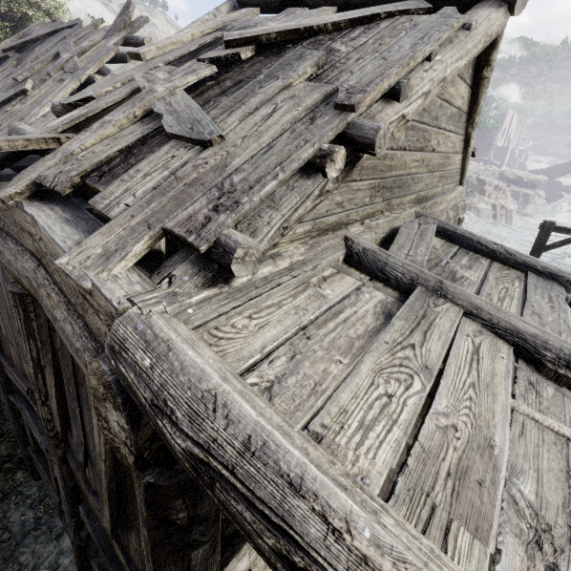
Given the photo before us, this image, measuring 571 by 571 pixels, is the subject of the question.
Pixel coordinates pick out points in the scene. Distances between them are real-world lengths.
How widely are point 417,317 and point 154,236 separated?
6.48ft

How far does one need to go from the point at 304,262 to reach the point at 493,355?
1.55 m

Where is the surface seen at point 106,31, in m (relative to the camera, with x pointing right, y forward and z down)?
(-4.45, 7.38, -6.30)

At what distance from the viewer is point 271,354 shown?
179 centimetres

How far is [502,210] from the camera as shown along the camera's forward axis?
29.5 m

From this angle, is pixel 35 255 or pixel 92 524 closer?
pixel 35 255

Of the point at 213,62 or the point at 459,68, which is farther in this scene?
the point at 213,62

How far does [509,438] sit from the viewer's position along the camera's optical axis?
1.68 m

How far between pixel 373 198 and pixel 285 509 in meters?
3.15

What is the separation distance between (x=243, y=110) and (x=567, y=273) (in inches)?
174

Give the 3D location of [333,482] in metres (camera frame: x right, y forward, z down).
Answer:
(0.18, 1.13, 0.72)

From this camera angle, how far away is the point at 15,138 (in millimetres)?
2780

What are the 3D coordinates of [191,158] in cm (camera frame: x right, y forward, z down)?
(-73, 232, -98)

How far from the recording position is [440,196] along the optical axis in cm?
613

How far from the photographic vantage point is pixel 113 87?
3.72 meters

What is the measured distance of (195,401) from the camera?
1305 millimetres

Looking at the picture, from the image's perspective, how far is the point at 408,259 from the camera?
3.29 meters

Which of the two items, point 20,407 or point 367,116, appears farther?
point 20,407

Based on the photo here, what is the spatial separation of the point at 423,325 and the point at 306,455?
150 centimetres

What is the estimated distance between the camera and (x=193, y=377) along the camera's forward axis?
136 cm

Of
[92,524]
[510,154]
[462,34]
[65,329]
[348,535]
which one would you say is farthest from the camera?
[510,154]

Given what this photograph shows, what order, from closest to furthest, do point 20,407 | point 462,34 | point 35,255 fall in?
point 35,255 → point 462,34 → point 20,407

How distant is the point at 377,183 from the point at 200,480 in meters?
3.16
